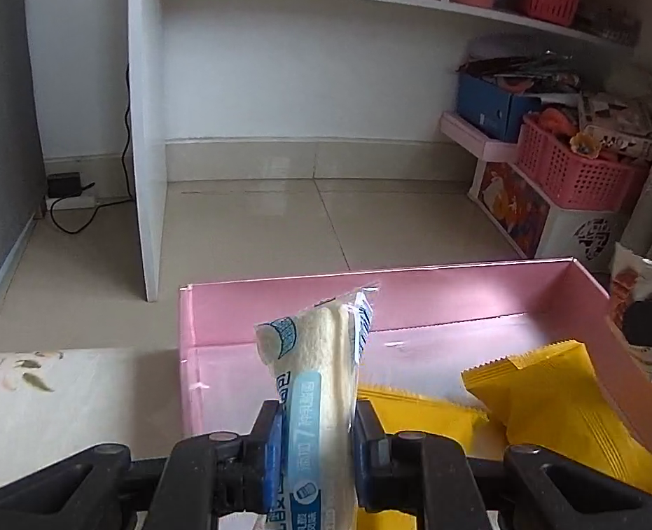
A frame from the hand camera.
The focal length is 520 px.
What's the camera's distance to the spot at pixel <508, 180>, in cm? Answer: 103.4 centimetres.
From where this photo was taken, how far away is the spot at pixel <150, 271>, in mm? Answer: 762 millimetres.
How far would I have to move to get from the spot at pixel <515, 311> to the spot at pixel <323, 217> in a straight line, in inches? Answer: 28.8 inches.
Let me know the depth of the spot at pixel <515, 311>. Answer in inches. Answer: 13.0 inches.
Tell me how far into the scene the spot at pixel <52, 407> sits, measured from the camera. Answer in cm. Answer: 23.2 centimetres.
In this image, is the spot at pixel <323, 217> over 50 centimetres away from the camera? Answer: Yes.
